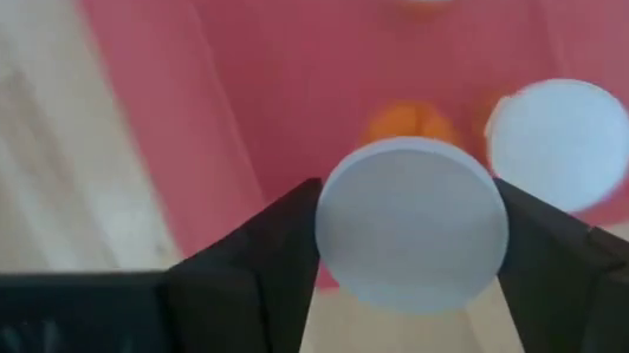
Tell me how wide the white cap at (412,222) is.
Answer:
1.8 in.
